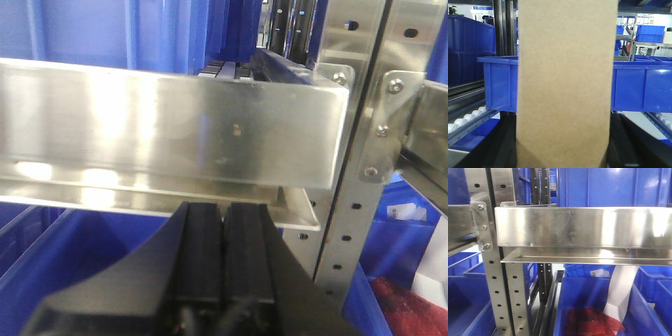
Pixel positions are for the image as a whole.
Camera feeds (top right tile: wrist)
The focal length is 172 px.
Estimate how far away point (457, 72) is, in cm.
79.9
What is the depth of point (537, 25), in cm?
8.2
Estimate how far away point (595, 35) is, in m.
0.082
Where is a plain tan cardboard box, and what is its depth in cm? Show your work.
Location: (565, 87)
Endpoints: (518, 83), (611, 84)
Span in pixels = √((611 - 518)² + (84 - 83)²) = 93 px
Real span ≈ 4.6 cm
Depth = focal length × real span / span in pixels = 172 × 4.6 / 93 = 8.5 cm
